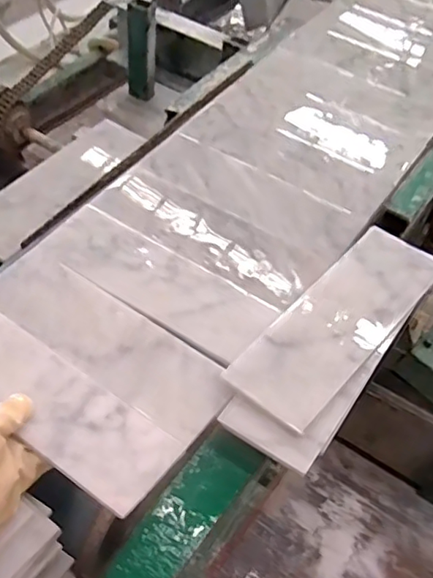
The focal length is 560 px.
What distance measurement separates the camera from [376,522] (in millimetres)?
1258

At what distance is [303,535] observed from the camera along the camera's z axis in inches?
47.40

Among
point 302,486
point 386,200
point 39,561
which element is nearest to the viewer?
point 39,561

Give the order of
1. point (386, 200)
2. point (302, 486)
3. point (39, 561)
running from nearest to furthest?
point (39, 561)
point (386, 200)
point (302, 486)

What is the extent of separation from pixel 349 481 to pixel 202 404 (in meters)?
0.919

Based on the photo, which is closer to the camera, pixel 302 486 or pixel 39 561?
pixel 39 561

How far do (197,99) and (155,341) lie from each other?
0.468 m

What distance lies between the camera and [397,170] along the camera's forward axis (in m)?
0.854

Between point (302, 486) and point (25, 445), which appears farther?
point (302, 486)

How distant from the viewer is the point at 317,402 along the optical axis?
1.824 ft

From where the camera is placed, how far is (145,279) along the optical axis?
67.8 cm

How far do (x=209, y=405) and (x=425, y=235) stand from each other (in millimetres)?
784

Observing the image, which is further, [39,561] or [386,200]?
[386,200]

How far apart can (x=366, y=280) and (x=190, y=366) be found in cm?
23.1

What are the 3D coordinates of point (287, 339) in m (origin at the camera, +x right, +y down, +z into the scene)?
(0.073, 0.057, 0.601)

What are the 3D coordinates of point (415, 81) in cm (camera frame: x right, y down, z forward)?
(31.3, -31.7, 104.2)

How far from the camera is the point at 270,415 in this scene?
21.42 inches

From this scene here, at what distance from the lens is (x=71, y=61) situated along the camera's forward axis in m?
2.114

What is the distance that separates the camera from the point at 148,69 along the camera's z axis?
59.21 inches

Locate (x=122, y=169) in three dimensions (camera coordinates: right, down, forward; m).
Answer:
(-0.131, -0.154, 0.804)

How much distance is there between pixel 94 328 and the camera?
61.6cm

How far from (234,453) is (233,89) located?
24.23 inches

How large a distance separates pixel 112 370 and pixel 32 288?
14.5cm
